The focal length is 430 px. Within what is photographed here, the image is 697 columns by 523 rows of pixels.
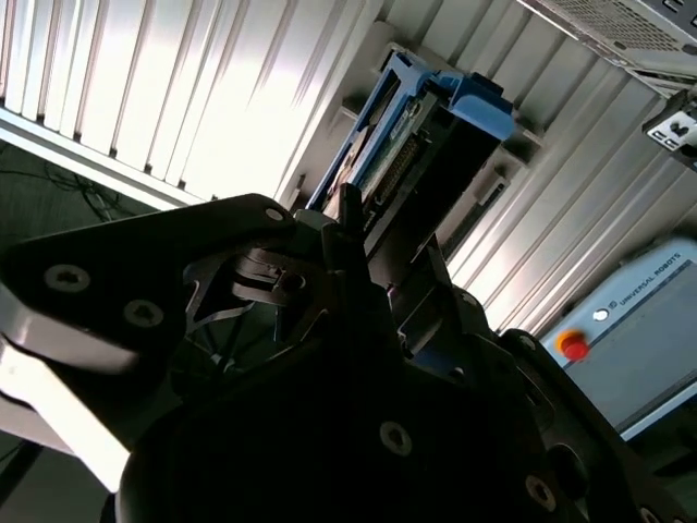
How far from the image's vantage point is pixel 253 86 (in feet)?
1.424

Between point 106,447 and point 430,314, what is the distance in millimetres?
87

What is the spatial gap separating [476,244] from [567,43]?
8.84 inches

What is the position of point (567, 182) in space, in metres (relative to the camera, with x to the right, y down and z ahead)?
(0.244, -0.085, 0.473)

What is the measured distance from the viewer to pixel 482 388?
88 mm

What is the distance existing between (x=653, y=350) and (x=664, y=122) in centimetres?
35.0

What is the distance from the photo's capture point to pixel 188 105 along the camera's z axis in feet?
1.459

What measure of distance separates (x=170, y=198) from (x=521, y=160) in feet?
1.259

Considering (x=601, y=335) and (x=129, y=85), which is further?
(x=601, y=335)

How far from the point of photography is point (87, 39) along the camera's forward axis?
416 millimetres

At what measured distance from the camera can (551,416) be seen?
0.340 feet

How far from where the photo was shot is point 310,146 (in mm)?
458

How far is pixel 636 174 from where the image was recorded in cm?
46.6

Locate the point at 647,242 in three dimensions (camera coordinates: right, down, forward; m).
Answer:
(0.354, -0.020, 0.502)

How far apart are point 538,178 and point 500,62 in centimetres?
13.1

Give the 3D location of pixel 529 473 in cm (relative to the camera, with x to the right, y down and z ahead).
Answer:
(3.1, 3.6, 7.2)

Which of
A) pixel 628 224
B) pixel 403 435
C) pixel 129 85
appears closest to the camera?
pixel 403 435

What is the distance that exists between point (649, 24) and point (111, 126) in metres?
0.480

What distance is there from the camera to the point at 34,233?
4.720 feet

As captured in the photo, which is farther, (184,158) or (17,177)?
(17,177)

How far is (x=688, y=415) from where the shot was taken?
182.7 cm

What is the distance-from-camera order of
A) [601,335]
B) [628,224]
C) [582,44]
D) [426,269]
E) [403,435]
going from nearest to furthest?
1. [403,435]
2. [426,269]
3. [582,44]
4. [628,224]
5. [601,335]

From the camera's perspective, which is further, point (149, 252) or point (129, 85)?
point (129, 85)
